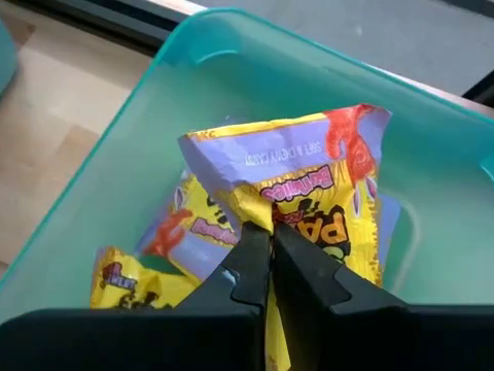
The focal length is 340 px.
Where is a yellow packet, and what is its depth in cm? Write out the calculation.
Location: (285, 170)
Edge pixels: (202, 184), (375, 194)
Size in pixels = √((375 - 202)² + (194 - 184)²) = 173 px
True size ≈ 5.7 cm
Depth = focal length × true size / size in pixels = 340 × 5.7 / 173 = 11.2 cm
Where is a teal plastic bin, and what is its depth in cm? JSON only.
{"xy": [473, 156], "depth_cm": 11.6}
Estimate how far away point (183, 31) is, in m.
0.11
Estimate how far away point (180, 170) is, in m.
0.17
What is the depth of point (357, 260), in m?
0.11
